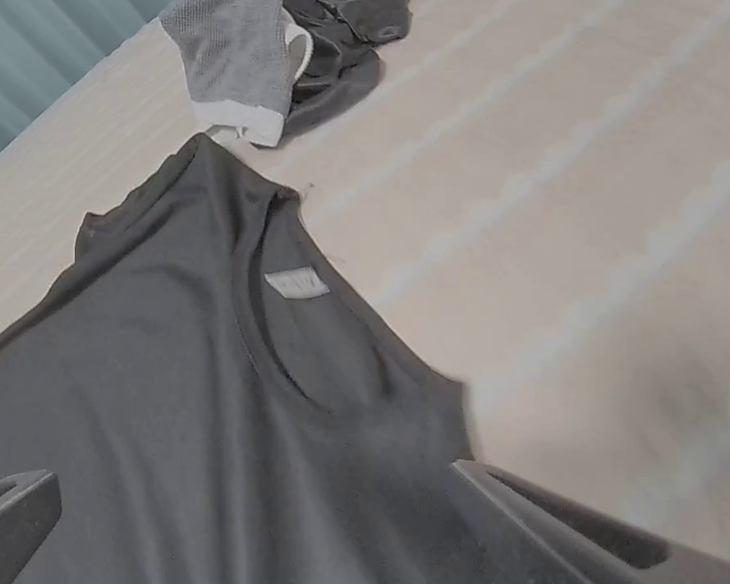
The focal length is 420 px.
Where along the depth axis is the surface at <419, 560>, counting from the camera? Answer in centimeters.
About 15.6 centimeters
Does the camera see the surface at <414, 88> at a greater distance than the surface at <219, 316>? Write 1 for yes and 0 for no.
1
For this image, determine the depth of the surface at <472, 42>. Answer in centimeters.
About 32.2 centimeters
